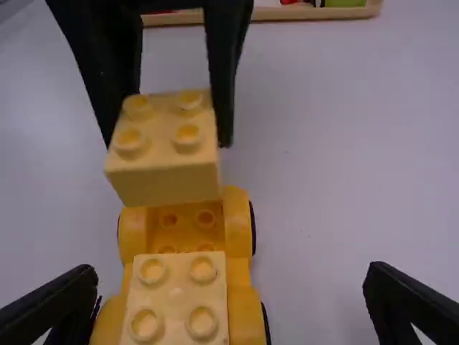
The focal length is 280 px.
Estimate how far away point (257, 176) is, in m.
0.18
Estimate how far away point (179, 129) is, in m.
0.08
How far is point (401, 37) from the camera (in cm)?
32.1
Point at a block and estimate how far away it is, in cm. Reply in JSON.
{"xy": [177, 300], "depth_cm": 8.8}
